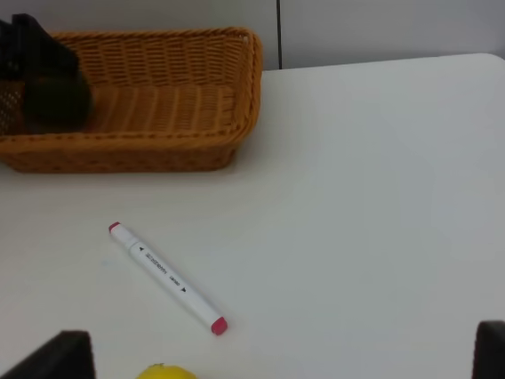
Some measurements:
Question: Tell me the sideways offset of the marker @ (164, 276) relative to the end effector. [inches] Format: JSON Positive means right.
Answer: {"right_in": -3.4}

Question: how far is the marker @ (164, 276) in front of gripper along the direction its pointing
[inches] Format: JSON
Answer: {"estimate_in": 11.3}

